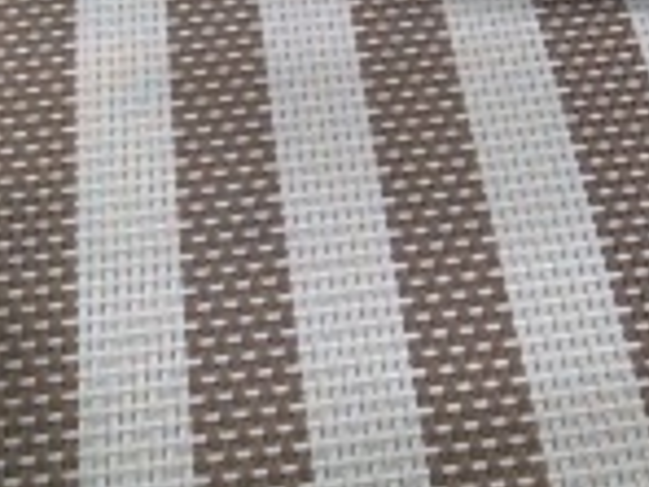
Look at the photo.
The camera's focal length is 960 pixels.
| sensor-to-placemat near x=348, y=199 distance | 10.6 centimeters |
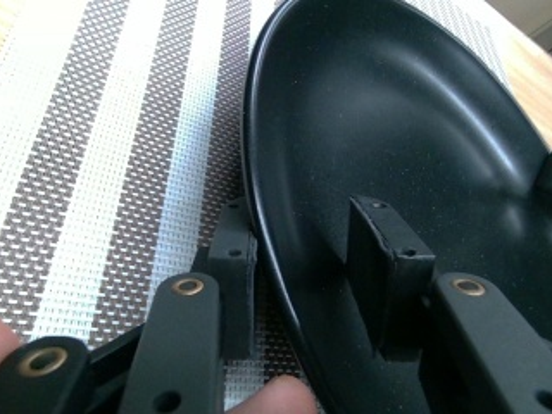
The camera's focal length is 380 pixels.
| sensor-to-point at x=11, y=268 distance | 8.0 centimeters |
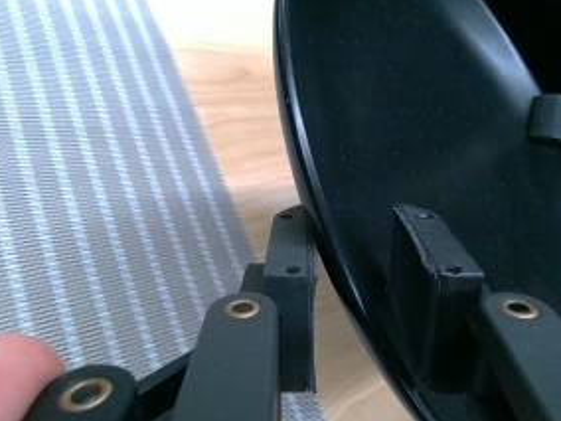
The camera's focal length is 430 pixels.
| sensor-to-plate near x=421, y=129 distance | 18.1 centimeters |
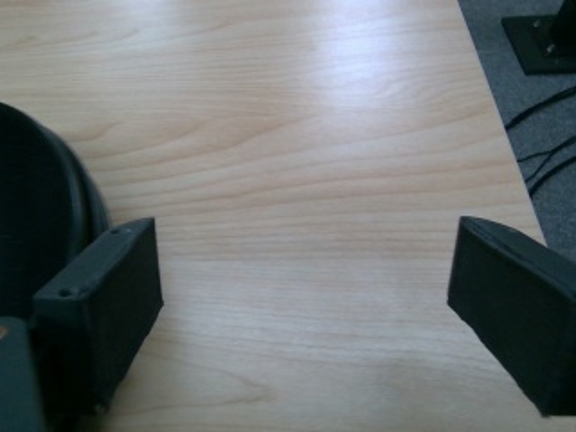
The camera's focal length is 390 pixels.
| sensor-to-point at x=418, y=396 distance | 12.6 centimeters |
